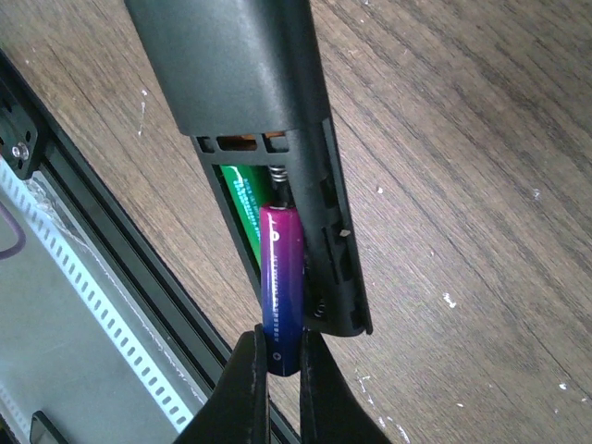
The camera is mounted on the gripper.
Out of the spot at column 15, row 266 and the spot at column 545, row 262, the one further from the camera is the spot at column 15, row 266.
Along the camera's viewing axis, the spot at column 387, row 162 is 17.8 centimetres out.
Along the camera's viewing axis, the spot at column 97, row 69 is 26.0 centimetres out.
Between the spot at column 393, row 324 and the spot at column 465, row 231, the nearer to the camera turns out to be the spot at column 465, row 231.
